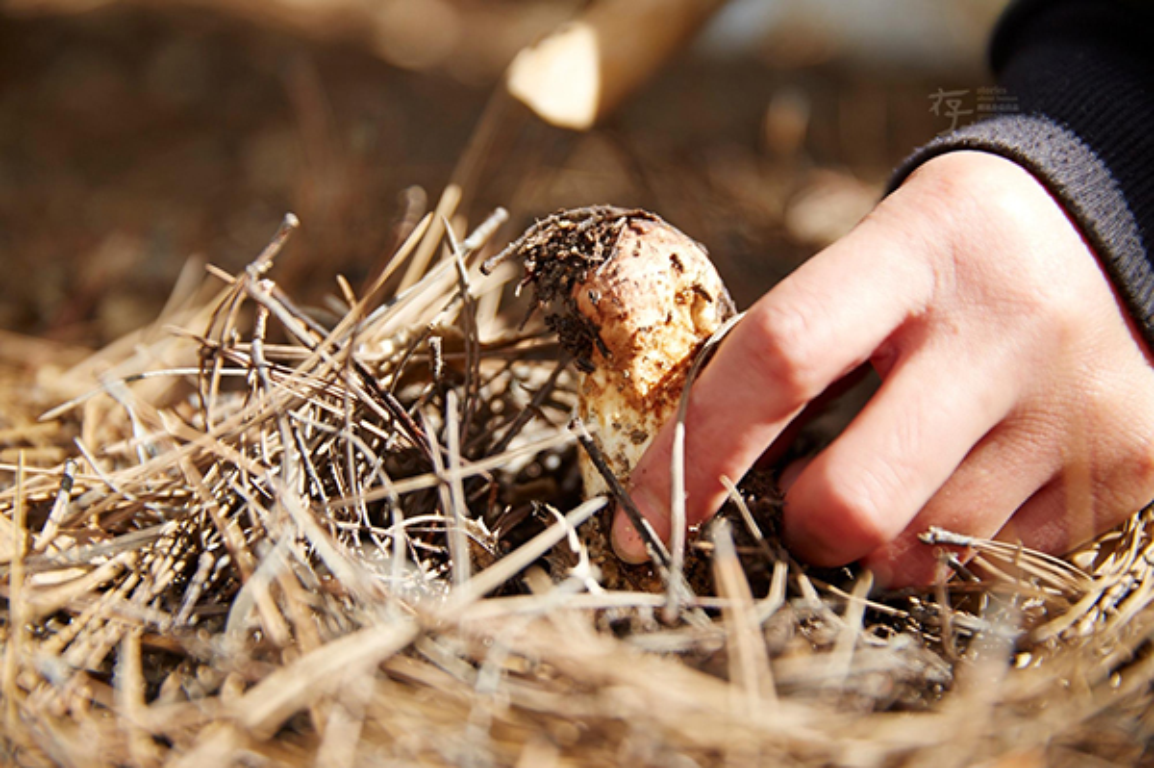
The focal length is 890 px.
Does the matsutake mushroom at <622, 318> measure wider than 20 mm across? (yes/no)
yes
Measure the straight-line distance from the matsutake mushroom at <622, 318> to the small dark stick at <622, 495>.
Best guess: 33 mm.
